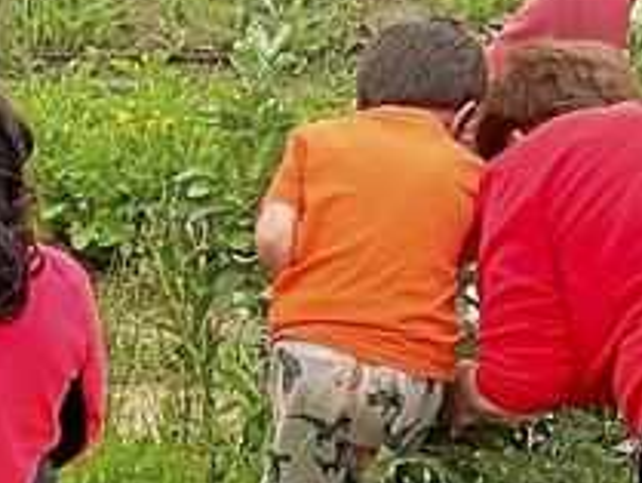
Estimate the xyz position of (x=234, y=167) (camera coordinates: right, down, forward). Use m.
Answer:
(-0.15, -0.13, 3.10)

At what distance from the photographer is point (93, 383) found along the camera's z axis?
2114 millimetres

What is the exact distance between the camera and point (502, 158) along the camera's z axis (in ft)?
8.21

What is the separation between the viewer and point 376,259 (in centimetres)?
262

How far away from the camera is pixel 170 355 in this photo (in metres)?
3.26

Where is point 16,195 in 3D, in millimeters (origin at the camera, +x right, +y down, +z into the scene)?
(-329, -51, 1889)

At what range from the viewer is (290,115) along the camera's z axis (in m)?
3.05

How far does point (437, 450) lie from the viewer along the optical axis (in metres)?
2.83

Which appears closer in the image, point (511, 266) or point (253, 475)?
point (511, 266)

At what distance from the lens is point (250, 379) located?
299 cm

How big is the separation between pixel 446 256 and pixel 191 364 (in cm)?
62

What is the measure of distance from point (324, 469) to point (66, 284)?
797mm

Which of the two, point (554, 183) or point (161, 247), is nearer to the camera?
point (554, 183)

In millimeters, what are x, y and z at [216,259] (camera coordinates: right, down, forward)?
(-182, 32, 3082)

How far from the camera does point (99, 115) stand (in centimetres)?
473

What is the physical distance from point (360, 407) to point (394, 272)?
21 cm

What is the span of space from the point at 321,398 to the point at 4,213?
0.89 metres

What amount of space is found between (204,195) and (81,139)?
4.91 ft

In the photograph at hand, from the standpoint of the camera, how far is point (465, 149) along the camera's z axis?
108 inches

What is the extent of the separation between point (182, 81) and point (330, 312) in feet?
8.97

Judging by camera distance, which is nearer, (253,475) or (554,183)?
(554,183)
